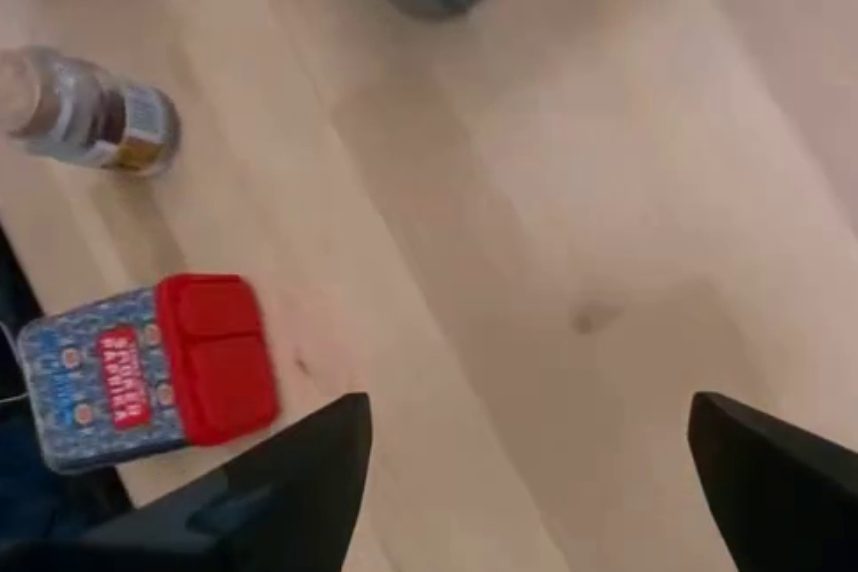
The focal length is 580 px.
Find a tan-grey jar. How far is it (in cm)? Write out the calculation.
Location: (80, 108)
Opposite edges: (62, 162), (97, 64)
Apparent size = √((97 − 62)² + (162 − 64)²) = 104 px
Actual size ≈ 4.1 cm
Distance = focal length × actual size / apparent size = 580 × 4.1 / 104 = 22.9 cm
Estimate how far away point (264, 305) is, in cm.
25.6
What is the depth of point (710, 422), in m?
0.098
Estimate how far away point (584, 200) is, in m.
0.213
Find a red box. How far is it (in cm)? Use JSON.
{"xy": [149, 369], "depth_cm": 21.7}
